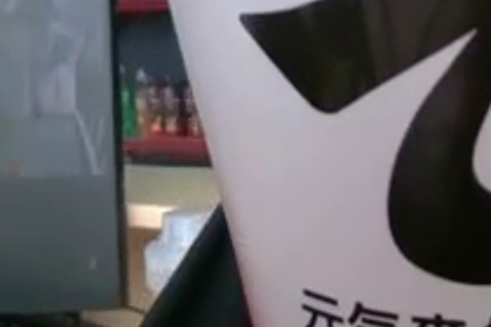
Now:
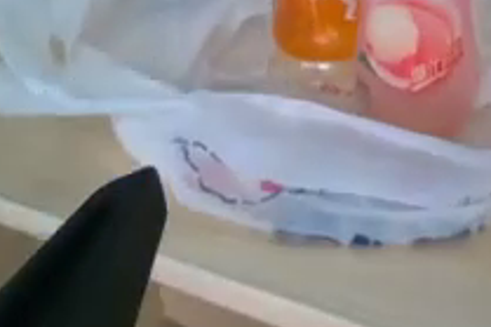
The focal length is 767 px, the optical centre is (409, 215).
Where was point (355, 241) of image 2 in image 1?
out of view
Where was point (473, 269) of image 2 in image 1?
out of view
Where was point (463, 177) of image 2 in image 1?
out of view
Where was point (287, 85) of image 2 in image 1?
out of view
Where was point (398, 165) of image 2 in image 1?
out of view
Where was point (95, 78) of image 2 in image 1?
out of view
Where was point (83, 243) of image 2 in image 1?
on the gripper
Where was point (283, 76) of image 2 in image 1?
out of view
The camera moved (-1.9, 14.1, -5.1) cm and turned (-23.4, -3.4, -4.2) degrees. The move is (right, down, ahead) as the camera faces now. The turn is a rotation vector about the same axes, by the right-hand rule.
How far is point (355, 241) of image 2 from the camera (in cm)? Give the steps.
Same point in image 1: out of view, so can't triangulate
Depth by eye ≈ 35.1 cm
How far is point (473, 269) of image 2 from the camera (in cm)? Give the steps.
Same point in image 1: out of view, so can't triangulate
Depth by eye ≈ 34.6 cm
